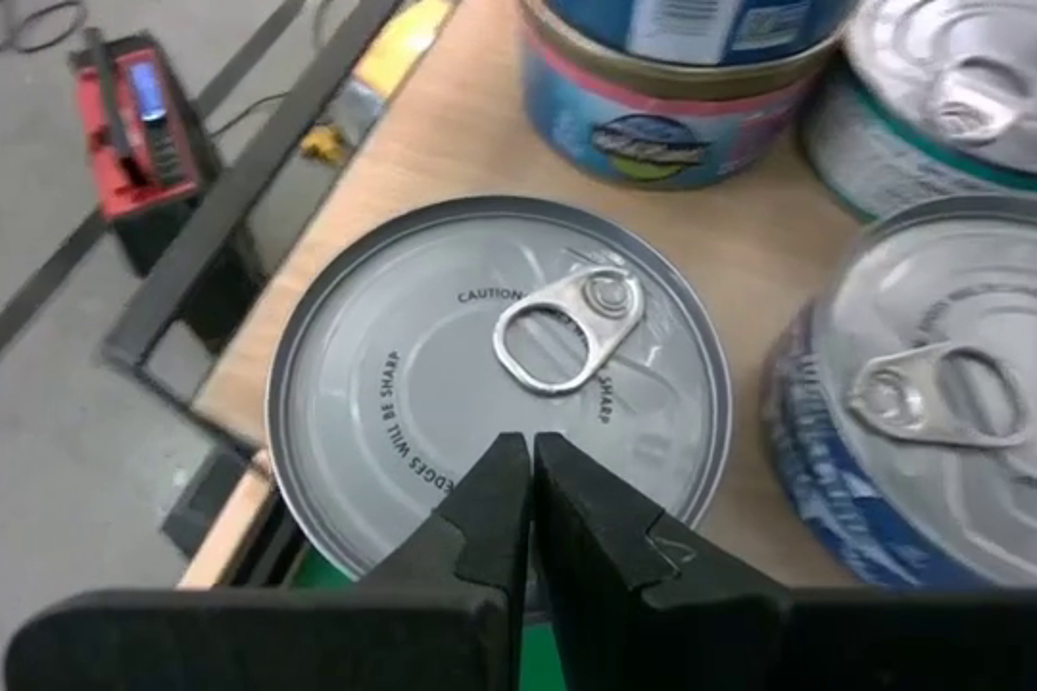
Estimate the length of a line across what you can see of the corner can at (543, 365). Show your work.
True span ≈ 8.7 cm
Edges: (271, 411), (714, 337)
Span in pixels = √((714 − 271)² + (411 − 337)²) = 449 px
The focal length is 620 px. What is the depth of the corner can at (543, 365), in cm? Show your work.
Depth = focal length × true span ÷ span in pixels = 620 × 8.7 ÷ 449 = 12.0 cm
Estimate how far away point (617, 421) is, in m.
0.117
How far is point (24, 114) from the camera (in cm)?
158.0
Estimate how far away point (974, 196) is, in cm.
12.8
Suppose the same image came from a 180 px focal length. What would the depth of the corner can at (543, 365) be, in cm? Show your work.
Depth = focal length × true span ÷ span in pixels = 180 × 8.7 ÷ 449 = 3.5 cm
